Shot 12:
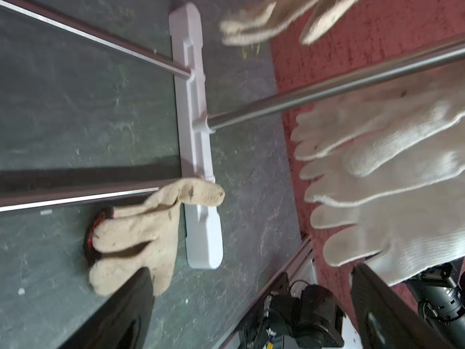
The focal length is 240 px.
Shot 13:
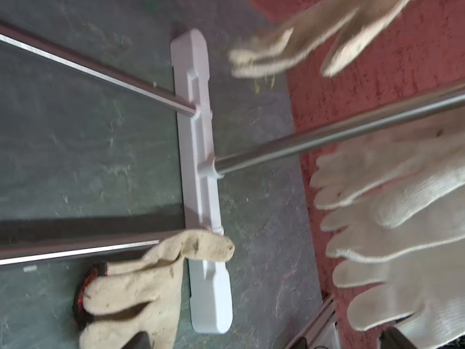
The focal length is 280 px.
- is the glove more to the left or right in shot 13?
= left
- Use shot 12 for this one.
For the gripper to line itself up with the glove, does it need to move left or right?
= left
